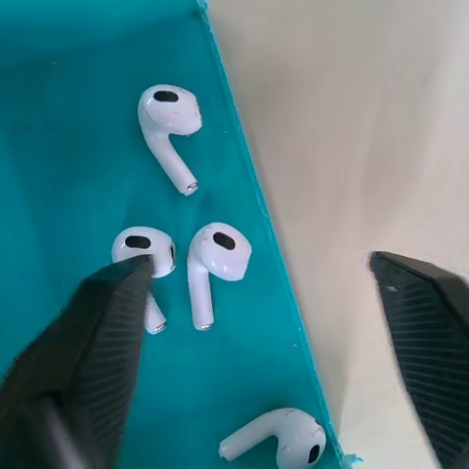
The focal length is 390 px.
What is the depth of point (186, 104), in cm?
13.5
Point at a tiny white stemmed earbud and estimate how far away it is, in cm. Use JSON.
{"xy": [168, 109], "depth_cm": 13.5}
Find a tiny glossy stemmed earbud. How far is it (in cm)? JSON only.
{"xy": [221, 251], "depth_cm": 13.4}
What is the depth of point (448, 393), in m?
0.07
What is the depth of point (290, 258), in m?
0.15
